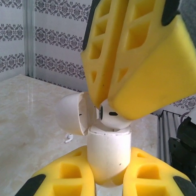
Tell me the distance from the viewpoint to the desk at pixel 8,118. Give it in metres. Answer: 0.525 metres
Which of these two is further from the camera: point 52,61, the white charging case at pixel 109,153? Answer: Point 52,61
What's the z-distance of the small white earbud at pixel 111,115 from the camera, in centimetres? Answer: 6.9 centimetres
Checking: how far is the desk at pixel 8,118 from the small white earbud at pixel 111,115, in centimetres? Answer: 54.4 centimetres
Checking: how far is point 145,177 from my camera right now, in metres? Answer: 0.071 metres
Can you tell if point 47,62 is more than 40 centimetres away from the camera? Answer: Yes
